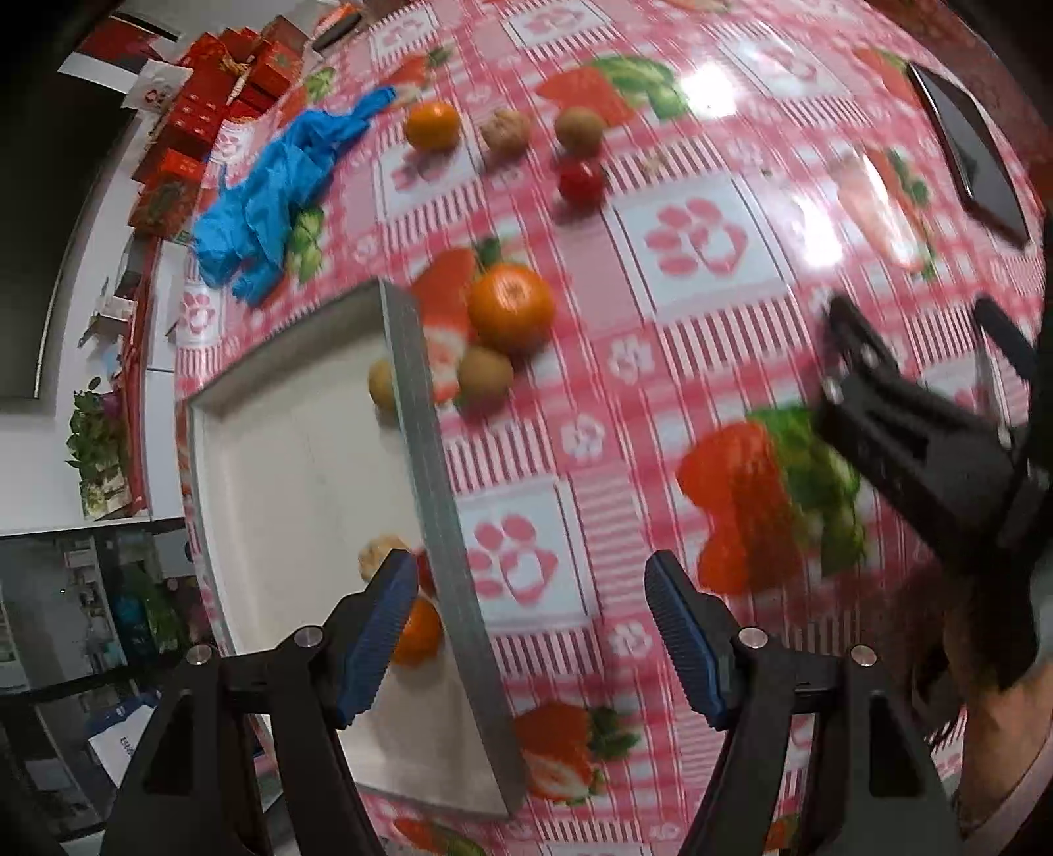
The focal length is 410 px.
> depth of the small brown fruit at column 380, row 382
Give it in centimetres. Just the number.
17.9
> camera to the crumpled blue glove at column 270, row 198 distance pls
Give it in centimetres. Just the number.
20.5
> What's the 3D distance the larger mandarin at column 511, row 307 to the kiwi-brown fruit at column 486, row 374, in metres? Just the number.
0.030
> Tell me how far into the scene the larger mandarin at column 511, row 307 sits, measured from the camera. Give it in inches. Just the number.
6.1
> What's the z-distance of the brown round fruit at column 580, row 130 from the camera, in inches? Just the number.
6.1
